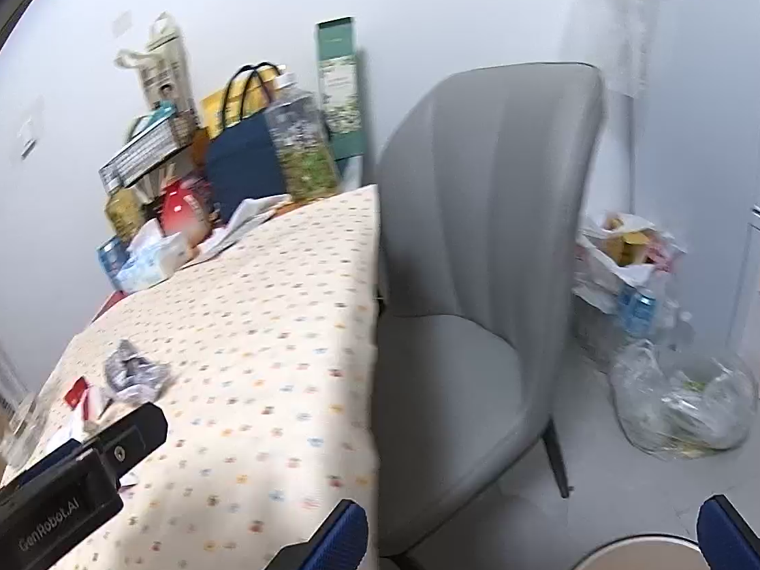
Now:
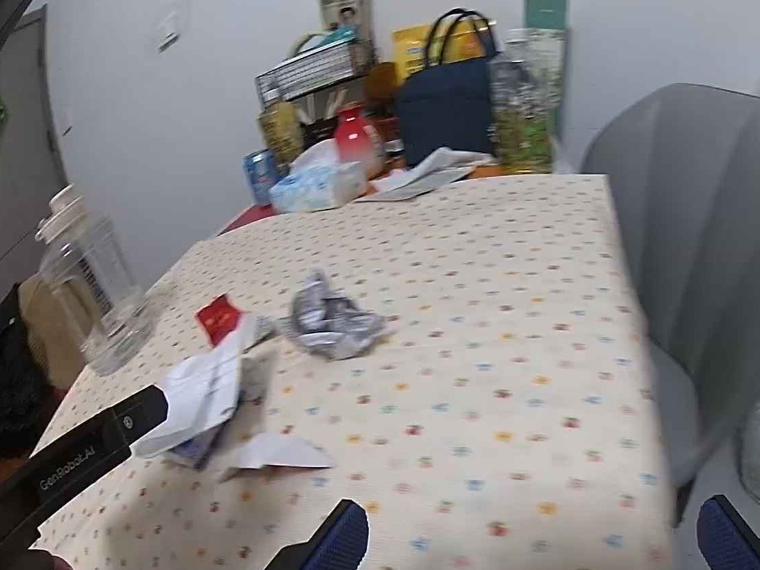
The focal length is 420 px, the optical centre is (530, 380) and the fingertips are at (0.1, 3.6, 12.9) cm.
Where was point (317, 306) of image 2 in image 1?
[120, 368]
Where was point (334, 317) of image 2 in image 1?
[134, 373]
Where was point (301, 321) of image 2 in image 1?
[114, 383]
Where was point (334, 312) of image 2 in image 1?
[133, 369]
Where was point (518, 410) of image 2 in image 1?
[239, 411]
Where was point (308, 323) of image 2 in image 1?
[118, 382]
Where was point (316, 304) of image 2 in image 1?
[119, 367]
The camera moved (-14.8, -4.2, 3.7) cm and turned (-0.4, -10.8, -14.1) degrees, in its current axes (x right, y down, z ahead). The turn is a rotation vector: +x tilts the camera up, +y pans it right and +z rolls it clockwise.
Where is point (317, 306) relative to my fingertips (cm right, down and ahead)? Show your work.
Match in image 1: (120, 368)
Lens distortion: too large to triangulate
Estimated depth: about 25.0 cm
Right of the camera: about -14.2 cm
Down from the camera: about -5.0 cm
From the fingertips = (right, down, depth) - fingertips = (-14.2, -5.0, 25.0) - (0.1, 3.6, 12.9) = (-14.3, -8.6, 12.1) cm
Between the fingers? no
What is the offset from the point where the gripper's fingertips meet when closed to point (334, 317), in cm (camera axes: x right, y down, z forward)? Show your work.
Match in image 1: (134, 373)
Lens distortion: too large to triangulate
Estimated depth: about 26.0 cm
Right of the camera: about -13.2 cm
Down from the camera: about -4.3 cm
From the fingertips = (right, down, depth) - fingertips = (-13.2, -4.3, 26.0) - (0.1, 3.6, 12.9) = (-13.3, -7.9, 13.1) cm
Between the fingers? no
